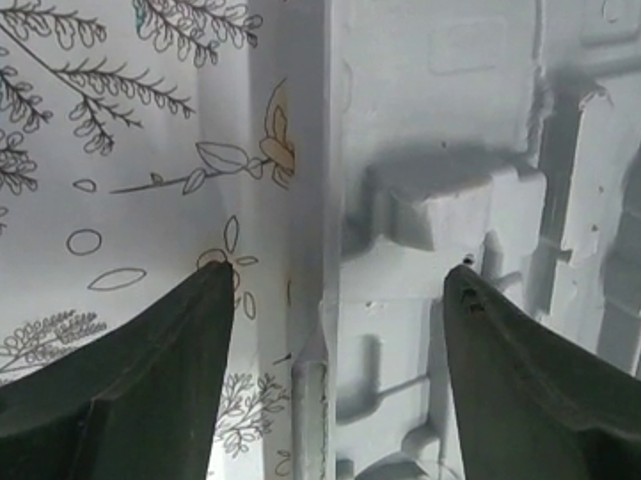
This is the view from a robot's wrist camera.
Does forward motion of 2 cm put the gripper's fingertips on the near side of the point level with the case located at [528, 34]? yes
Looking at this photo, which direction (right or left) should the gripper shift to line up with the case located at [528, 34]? right
